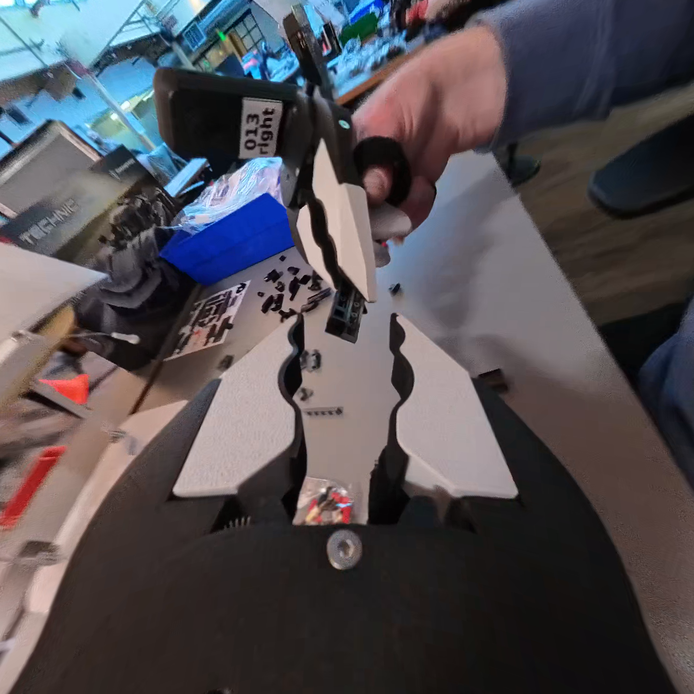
<question>Looking at this photo, what's the depth of point (150, 298) in inches?</question>
<answer>22.4 inches</answer>
<question>Straight-line distance, the printed sheet at (210, 319) to the blue bin at (232, 240) in inches?</question>
<answer>5.9 inches</answer>
<question>If I'm looking through this camera, how far away is point (496, 205) in inches?</question>
<answer>13.2 inches</answer>
<question>What is the depth value of the printed sheet at (210, 319) in inches?</question>
<answer>20.9 inches</answer>
<question>From where the camera is, is the black holed beam at (345, 315) the more distant one compared to the blue bin at (232, 240)? (Y/N)</question>
<answer>N</answer>
